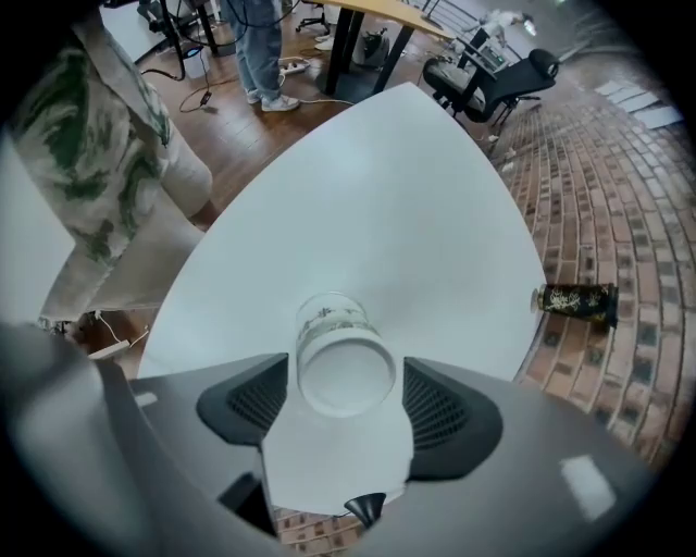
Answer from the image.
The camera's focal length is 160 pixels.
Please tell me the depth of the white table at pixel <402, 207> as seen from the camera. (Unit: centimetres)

Maybe 17.7 centimetres.

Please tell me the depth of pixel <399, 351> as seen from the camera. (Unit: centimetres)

Maybe 18.2 centimetres.

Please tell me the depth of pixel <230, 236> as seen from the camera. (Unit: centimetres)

Maybe 14.1 centimetres.

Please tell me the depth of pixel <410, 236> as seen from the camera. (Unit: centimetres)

Maybe 18.0 centimetres.

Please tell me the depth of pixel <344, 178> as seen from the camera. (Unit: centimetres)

Maybe 16.2 centimetres.

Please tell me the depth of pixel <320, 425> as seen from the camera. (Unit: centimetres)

Maybe 16.3 centimetres.

